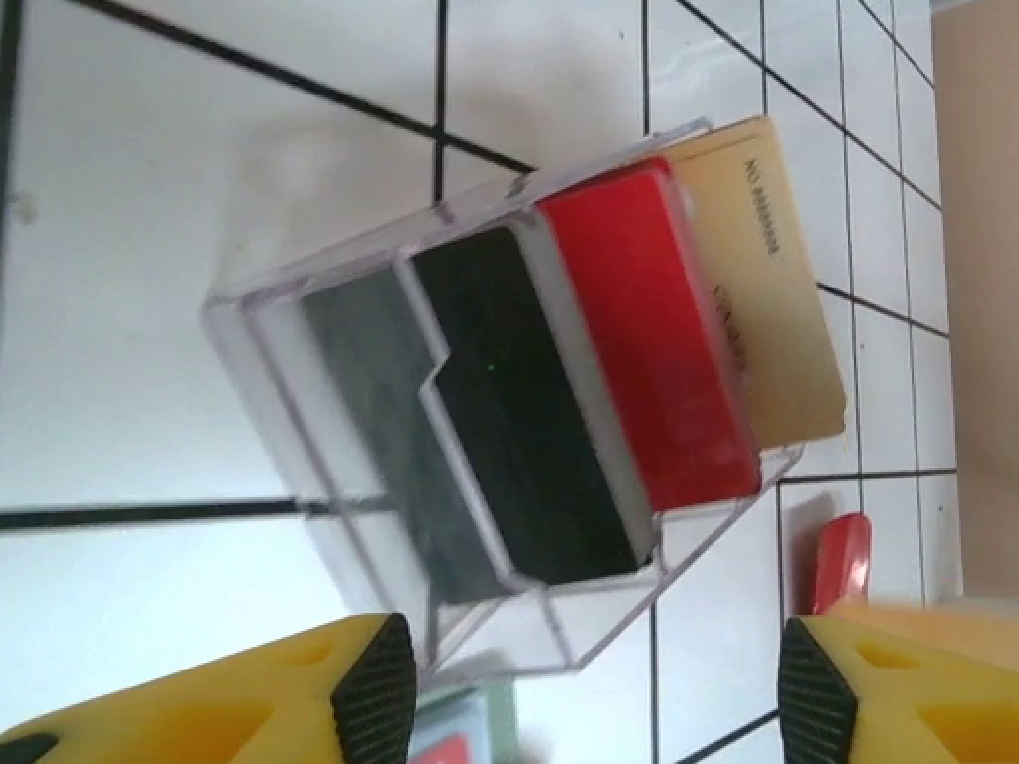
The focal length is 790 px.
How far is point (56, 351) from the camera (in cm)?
14.3
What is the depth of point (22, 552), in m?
0.14
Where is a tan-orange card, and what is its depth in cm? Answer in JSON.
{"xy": [779, 281], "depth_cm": 21.0}
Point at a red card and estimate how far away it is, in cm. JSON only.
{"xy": [659, 331], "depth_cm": 18.7}
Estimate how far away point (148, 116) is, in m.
0.16
